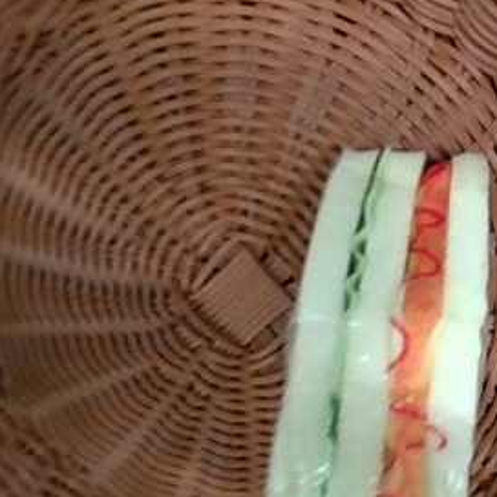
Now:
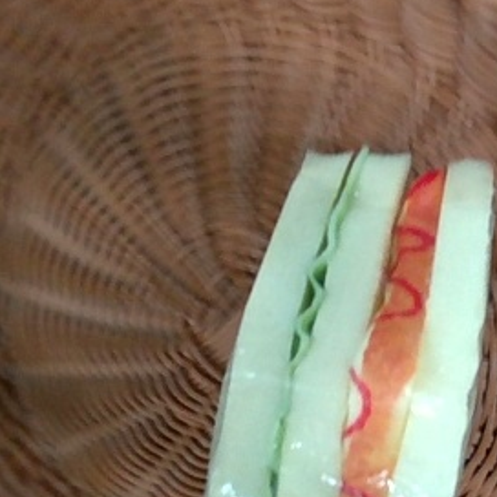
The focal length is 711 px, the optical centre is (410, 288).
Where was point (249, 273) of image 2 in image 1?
[242, 230]
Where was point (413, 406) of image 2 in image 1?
[440, 342]
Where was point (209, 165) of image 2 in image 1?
[198, 115]
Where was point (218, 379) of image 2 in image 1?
[206, 334]
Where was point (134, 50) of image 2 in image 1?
out of view
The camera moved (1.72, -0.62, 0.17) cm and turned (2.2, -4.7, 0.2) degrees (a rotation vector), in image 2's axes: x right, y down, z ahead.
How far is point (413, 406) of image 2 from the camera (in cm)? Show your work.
Match in image 1: (440, 342)
Lens distortion: small
Corrected for the turn = (440, 342) rotated by (-2.2, 4.7, -0.2) degrees = (499, 370)
Shift in x = 499 - 413 = 86 px
Pixels from centre = 499 - 410 = 89 px
Depth = (focal length * move right - pixels from centre * move ahead) / shift = (711 * 1.72 - 89 * 0.17) / 86 = (1222.92 - 15.13) / 86 = 1207.79 / 86 = 14.0 cm
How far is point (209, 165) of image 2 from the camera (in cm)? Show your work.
Match in image 1: (198, 115)
Lens distortion: small
Corrected for the turn = (198, 115) rotated by (-2.2, 4.7, -0.2) degrees = (261, 148)
Shift in x = 261 - 209 = 52 px
Pixels from centre = 261 - 410 = -149 px
Depth = (focal length * move right - pixels from centre * move ahead) / shift = (711 * 1.72 - (-149) * 0.17) / 52 = (1222.92 - (-25.33)) / 52 = 1248.25 / 52 = 24.0 cm
